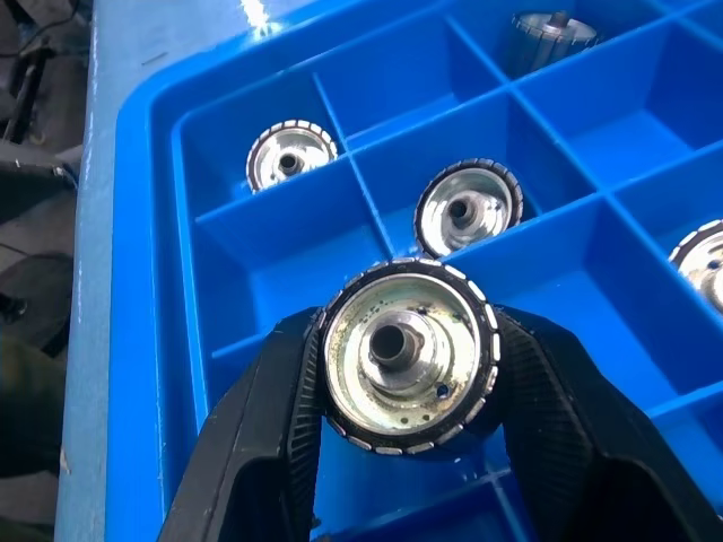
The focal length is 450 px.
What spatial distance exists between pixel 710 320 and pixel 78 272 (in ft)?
0.734

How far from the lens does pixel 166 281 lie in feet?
0.403

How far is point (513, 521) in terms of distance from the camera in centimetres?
9.2

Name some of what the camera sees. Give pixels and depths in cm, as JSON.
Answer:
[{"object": "metal roller", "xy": [407, 356], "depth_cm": 8.1}]

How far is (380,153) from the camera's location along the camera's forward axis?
0.489 feet

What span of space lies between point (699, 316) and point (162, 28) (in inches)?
12.93

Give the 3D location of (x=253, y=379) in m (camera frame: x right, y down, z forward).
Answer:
(-0.016, 0.017, 0.071)

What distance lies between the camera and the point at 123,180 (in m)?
0.148

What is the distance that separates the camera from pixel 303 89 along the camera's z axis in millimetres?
176

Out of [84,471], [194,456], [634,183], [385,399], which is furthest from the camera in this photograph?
[84,471]

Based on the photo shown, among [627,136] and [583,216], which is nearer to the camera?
[583,216]

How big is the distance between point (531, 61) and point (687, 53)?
48mm

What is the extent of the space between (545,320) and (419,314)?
0.076 feet

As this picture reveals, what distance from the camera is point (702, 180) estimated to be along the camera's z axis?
0.125m

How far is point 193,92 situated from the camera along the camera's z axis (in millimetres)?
168

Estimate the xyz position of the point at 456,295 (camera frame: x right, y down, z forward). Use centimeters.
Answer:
(2.0, 0.5, 8.7)

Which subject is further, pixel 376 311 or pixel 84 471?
pixel 84 471

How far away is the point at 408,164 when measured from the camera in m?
0.156
